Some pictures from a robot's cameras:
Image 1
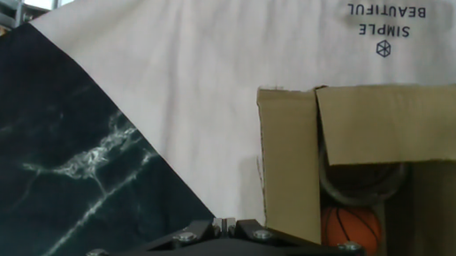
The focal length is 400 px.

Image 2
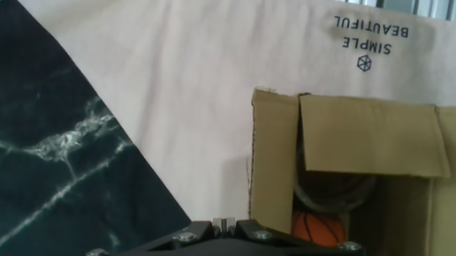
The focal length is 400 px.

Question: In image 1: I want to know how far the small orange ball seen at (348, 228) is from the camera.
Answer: 36.7 centimetres

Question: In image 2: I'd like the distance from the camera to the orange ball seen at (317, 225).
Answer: 37.8 centimetres

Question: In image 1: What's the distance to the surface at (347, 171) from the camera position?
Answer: 39.8 centimetres

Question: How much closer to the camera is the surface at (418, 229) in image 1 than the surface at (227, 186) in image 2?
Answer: 7.3 centimetres

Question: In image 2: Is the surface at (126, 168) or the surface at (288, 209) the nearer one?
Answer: the surface at (288, 209)

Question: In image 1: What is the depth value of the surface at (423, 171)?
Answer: 34.0 centimetres

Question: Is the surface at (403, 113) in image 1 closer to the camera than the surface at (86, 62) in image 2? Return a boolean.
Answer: true

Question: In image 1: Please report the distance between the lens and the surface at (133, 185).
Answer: 42.3 centimetres

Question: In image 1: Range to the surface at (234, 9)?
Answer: 42.2 centimetres

